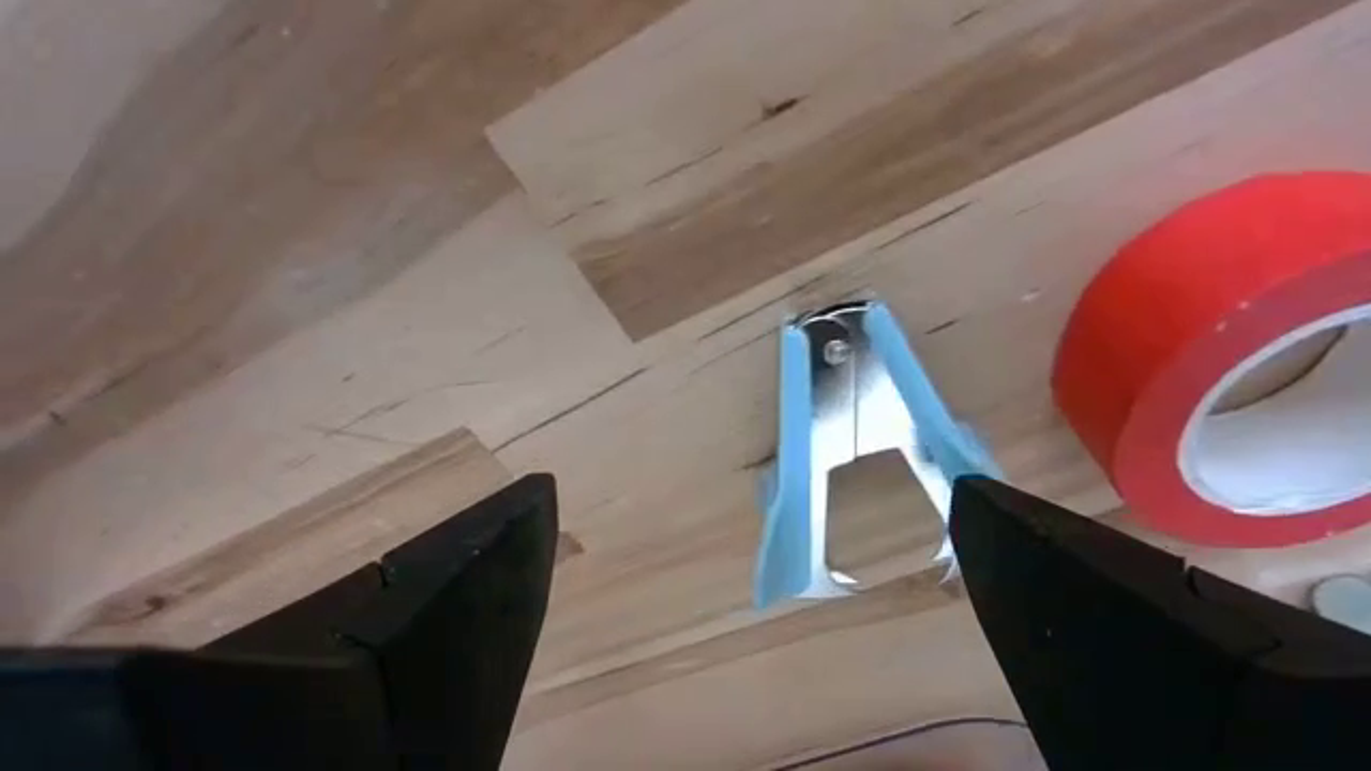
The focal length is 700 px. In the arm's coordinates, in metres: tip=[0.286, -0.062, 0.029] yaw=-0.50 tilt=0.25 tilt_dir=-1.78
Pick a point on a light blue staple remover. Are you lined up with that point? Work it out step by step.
Light blue staple remover: at (864, 407)
Spot straight below the gripper: (729, 393)
Offset right in the picture ≈ 0.025 m
Offset up in the picture ≈ 0.001 m
Picture right, in the arm's axes = (cos(yaw), sin(yaw)) = (cos(-0.50), sin(-0.50)) = (0.878, -0.479)
Picture up, in the arm's axes = (-sin(yaw), cos(yaw)) = (0.479, 0.878)
Move = offset right * picture right + offset up * picture up = 0.025 * (0.878, -0.479) + 0.001 * (0.479, 0.878) = (0.022, -0.011) m
Goal = tip + move = (0.286, -0.062) + (0.022, -0.011) = (0.308, -0.073) m
Length of the move = sqrt(0.022^2 + (-0.011)^2) = 0.025 m
Lined up (within 0.02 m)? 0.025 >= 0.02, so no
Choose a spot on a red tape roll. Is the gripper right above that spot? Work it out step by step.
Red tape roll: at (1239, 279)
Spot straight below the gripper: (729, 393)
Offset right in the picture ≈ 0.069 m
Offset up in the picture ≈ 0.036 m
Picture right, in the arm's axes = (cos(yaw), sin(yaw)) = (cos(-0.50), sin(-0.50)) = (0.878, -0.479)
Picture up, in the arm's axes = (-sin(yaw), cos(yaw)) = (0.479, 0.878)
Move = offset right * picture right + offset up * picture up = 0.069 * (0.878, -0.479) + 0.036 * (0.479, 0.878) = (0.078, -0.001) m
Goal = tip + move = (0.286, -0.062) + (0.078, -0.001) = (0.364, -0.063) m
Length of the move = sqrt(0.078^2 + (-0.001)^2) = 0.078 m
Lined up (within 0.02 m)? 0.078 >= 0.02, so no
